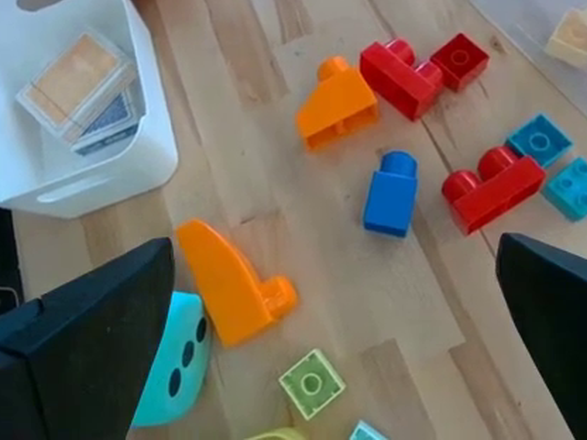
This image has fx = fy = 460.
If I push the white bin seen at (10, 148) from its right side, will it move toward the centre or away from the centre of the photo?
away from the centre

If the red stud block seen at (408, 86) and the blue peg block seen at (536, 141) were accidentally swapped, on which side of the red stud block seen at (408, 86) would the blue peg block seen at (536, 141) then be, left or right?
left

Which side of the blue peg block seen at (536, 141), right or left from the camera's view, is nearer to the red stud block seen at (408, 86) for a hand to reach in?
left

